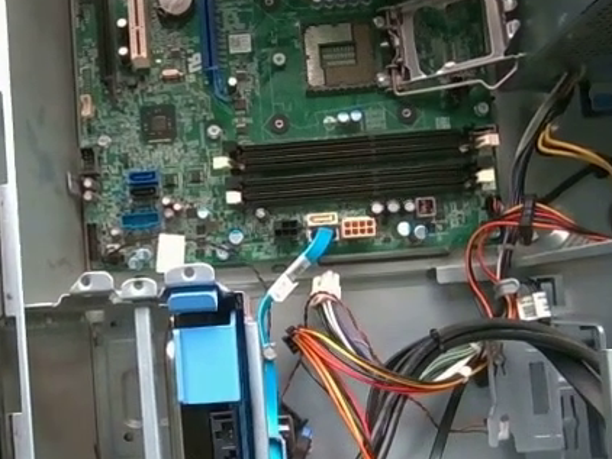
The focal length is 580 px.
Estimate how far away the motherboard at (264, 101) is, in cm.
34.5
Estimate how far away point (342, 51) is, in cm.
34.1
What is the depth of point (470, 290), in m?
0.347
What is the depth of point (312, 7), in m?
0.344
